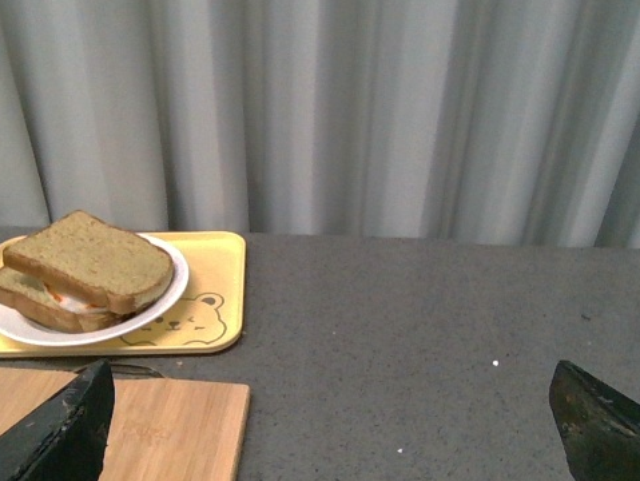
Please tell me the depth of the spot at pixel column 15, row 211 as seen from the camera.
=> 69.3 cm
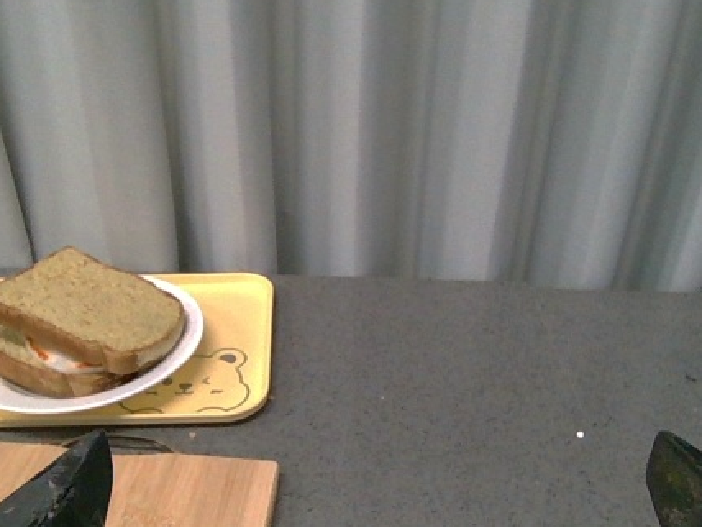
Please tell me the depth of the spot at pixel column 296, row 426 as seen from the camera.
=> 50.1 cm
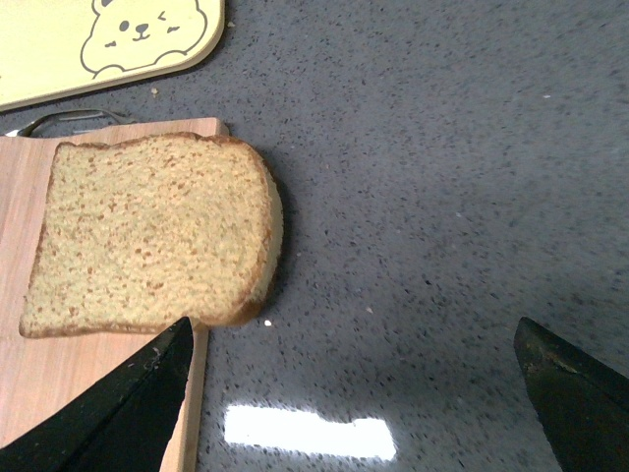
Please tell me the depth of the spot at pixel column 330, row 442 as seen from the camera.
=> 18.4 cm
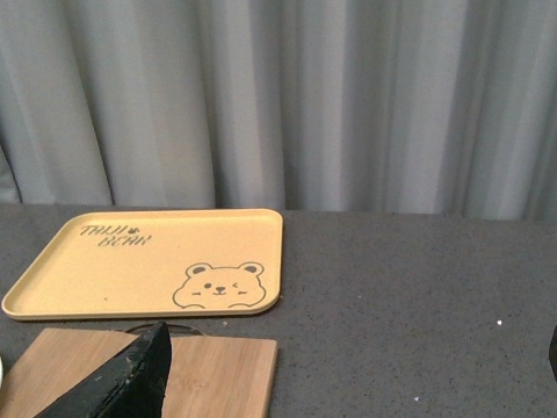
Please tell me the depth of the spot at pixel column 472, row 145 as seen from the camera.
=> 68.3 cm
